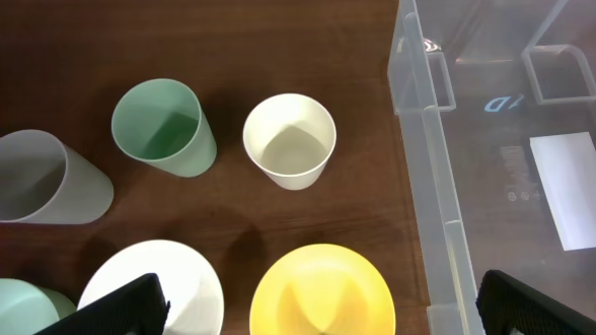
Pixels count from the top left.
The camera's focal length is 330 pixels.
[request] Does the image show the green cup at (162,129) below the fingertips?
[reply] No.
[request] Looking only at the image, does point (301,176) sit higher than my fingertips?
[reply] Yes.
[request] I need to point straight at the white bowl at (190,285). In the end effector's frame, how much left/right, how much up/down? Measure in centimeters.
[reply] Left: 12.7cm and down: 15.8cm.
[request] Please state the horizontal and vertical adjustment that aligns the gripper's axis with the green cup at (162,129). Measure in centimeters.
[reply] Left: 16.8cm and down: 3.6cm.
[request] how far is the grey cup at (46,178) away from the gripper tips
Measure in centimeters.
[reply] Around 34.7cm.
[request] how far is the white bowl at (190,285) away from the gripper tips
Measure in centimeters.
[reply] Around 25.7cm.
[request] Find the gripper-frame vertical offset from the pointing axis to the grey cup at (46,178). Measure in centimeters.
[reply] Down: 7.0cm.
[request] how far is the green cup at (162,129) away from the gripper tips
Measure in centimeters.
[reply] Around 30.5cm.
